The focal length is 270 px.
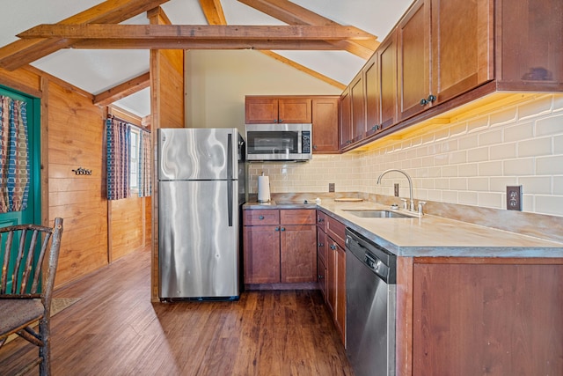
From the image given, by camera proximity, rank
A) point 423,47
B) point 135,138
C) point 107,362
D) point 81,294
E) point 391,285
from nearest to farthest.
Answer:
point 391,285 < point 423,47 < point 107,362 < point 81,294 < point 135,138

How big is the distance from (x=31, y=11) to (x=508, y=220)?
3476 mm

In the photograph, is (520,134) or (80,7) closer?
(520,134)

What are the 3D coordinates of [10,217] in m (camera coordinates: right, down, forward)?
(-2.47, 0.26, 2.48)

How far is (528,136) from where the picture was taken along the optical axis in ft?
3.93

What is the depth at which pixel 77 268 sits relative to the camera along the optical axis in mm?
3297

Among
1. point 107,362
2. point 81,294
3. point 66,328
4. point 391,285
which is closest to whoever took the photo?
point 391,285

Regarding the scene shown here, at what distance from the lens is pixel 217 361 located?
1.78 meters

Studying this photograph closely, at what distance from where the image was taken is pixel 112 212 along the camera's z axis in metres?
3.99

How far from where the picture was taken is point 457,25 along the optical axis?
1.16 m

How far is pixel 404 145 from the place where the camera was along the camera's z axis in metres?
2.30

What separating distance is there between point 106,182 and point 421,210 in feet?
13.1

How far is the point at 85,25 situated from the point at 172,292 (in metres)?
2.50

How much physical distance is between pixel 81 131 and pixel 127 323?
2.46m

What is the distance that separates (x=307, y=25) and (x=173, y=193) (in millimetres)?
2051

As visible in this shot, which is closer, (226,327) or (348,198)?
(226,327)

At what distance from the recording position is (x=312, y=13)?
2551 millimetres

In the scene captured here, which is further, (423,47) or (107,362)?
(107,362)

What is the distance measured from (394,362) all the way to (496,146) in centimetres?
113

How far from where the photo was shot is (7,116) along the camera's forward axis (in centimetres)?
243

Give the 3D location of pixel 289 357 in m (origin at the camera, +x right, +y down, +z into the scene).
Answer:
(0.06, 1.12, 1.81)

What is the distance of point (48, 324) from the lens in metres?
1.46

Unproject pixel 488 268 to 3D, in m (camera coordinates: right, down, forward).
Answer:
(0.78, 0.30, 1.02)
